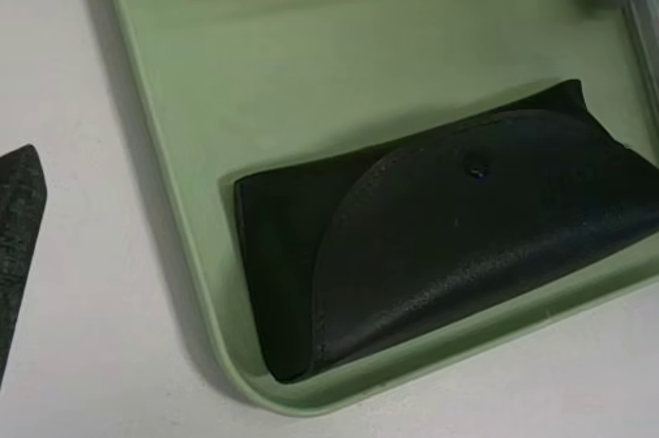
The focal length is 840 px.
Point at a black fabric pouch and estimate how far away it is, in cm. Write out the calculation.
Location: (409, 231)
Opposite edges: (425, 132), (478, 310)
Size in the image = sqrt((478 - 425)^2 + (310 - 132)^2) = 186 px
True size ≈ 6.5 cm
Depth = focal length * true size / size in the image = 840 * 6.5 / 186 = 29.4 cm
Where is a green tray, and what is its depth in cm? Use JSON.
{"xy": [321, 46], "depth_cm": 32.2}
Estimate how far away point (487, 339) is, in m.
0.324
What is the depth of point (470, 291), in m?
0.288
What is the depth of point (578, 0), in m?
0.371
